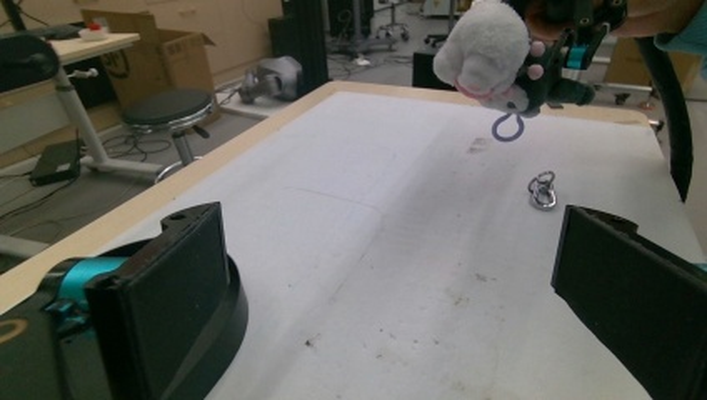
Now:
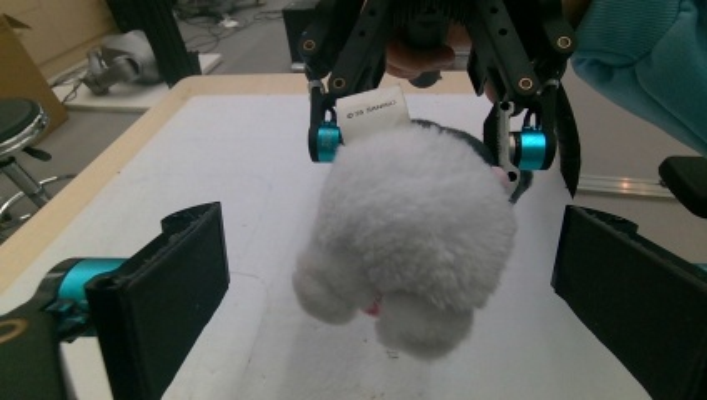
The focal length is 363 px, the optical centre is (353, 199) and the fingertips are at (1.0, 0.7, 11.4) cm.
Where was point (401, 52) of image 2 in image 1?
[538, 25]
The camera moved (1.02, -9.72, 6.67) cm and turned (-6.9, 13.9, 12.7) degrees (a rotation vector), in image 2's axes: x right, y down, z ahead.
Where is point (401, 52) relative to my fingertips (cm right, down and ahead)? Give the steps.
Same point in image 1: (538, 25)
Lens distortion: small
Without the rotation = (538, 25) rotated by (6.9, -13.9, -12.7) degrees = (401, -43)
Disparity in y = -43 − 52 = -95 px
Pixels from centre = -43 − 199 = -242 px
Depth = (focal length × move down − pixels from centre × move ahead) / disparity = (363 × (-9.72) − (-242) × 6.67) / (-95) = (-3528.36 − (-1614.14)) / (-95) = -1914.22 / (-95) = 20.1 cm
Right of the camera = (x − centre x) × depth / focal length = (401 − 353) × 20.1 / 363 = 2.7 cm
Down from the camera = (y − centre y) × depth / focal length = (52 − 199) × 20.1 / 363 = -8.1 cm
Offset = (right, down, depth) − fingertips = (2.7, -8.1, 20.1) − (1.0, 0.7, 11.4) = (1.7, -8.8, 8.7) cm
Would closing now pinch that exact spot? no
